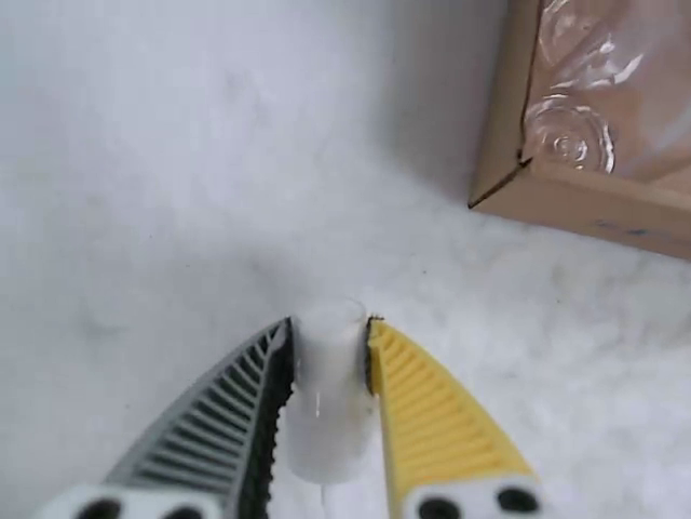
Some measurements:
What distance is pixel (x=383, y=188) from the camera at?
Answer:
17.4 cm.
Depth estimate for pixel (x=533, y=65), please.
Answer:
12.2 cm.
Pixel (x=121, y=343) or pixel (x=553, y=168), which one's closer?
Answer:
Pixel (x=553, y=168).
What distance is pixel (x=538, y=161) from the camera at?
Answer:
11.1 cm.
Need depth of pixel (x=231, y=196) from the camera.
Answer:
17.7 cm.
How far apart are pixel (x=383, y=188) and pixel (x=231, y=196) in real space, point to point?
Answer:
5.5 cm.
